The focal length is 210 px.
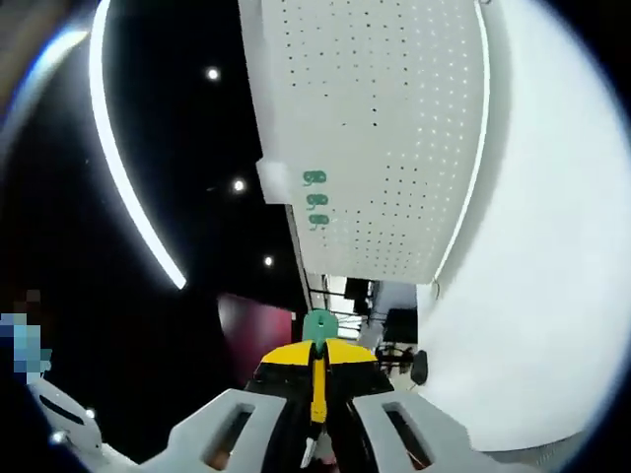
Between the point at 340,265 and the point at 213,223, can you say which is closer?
the point at 340,265

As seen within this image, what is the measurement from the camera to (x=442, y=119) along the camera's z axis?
0.253m

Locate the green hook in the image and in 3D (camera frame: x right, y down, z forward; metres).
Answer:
(319, 325), at (0.001, 0.053, 0.128)

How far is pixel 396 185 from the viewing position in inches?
14.17

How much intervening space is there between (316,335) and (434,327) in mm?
467

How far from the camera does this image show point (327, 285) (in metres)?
5.550

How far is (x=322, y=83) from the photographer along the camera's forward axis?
0.858 ft

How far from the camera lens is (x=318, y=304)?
20.343 ft

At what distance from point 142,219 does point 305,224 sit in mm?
1509

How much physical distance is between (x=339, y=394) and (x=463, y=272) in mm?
399

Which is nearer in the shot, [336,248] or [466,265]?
[466,265]

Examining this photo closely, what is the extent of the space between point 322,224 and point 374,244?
128 mm

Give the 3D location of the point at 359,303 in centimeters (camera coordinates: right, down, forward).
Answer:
(58.4, 85.5, 289.4)

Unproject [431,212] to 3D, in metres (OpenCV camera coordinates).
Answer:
(0.228, -0.064, 0.376)

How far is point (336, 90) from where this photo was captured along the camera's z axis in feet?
0.872

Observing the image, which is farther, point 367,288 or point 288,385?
point 367,288

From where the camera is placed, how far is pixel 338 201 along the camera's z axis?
0.414m

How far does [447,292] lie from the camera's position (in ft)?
1.360

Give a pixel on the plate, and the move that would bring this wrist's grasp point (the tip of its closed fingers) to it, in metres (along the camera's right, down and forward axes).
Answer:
[394,129], offset (0.114, -0.244, 0.163)
